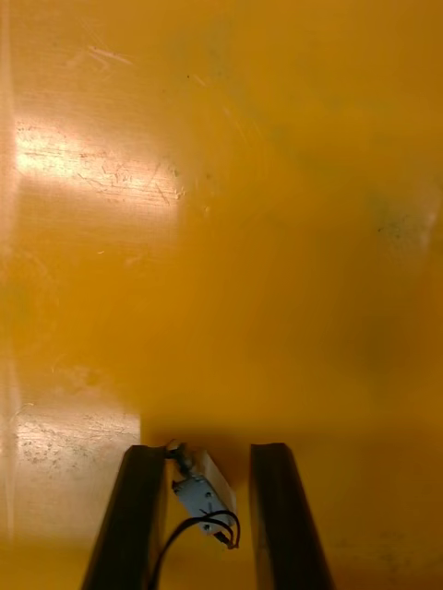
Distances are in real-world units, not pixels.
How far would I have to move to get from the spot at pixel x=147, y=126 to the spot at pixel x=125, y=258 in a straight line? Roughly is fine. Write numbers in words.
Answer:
Three centimetres
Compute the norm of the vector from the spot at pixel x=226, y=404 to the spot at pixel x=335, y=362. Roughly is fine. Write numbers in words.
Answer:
Three centimetres
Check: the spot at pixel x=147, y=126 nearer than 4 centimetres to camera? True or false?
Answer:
False
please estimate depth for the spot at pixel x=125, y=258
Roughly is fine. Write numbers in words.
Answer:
Nine centimetres
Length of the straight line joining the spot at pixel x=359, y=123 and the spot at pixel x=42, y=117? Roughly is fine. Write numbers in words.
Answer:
Eight centimetres
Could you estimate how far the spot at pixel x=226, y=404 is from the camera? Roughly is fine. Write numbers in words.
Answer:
Ten centimetres
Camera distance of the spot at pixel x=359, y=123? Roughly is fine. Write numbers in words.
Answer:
Nine centimetres
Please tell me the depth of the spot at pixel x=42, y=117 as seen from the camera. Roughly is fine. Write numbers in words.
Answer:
Nine centimetres
